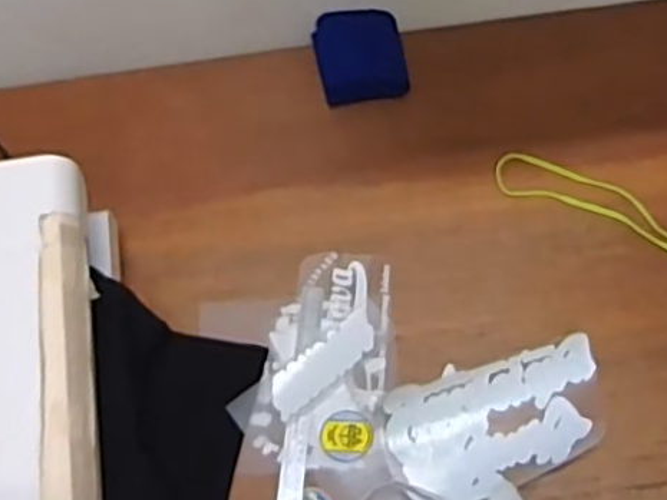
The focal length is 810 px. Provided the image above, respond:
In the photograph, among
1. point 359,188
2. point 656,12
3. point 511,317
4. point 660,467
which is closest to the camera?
point 660,467

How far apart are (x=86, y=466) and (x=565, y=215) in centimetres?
60.4

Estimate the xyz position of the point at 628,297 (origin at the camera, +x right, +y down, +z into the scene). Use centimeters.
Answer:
(34.2, 5.5, 91.5)

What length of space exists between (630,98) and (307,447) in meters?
0.599

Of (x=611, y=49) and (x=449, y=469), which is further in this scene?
(x=611, y=49)

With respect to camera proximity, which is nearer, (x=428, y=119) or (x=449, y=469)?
(x=449, y=469)

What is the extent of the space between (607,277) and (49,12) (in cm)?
77.1

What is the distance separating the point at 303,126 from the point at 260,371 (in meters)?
0.324

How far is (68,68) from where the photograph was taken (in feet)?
3.674

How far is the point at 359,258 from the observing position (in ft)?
3.109

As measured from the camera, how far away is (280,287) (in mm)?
944

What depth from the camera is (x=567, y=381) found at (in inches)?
33.72

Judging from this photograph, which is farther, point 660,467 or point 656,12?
point 656,12

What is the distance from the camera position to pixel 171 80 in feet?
3.632

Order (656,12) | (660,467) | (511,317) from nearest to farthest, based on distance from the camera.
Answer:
(660,467), (511,317), (656,12)

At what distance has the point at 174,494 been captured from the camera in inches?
31.69

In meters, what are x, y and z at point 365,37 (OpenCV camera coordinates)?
(0.042, -0.270, 1.055)

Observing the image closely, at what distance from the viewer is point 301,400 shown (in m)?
0.866

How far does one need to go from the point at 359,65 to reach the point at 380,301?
0.316 meters

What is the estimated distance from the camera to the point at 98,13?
109.3 cm

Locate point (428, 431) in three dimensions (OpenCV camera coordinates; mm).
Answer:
(101, 193, 844)

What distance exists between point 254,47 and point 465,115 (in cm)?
31.4

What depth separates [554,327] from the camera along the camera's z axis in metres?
0.900
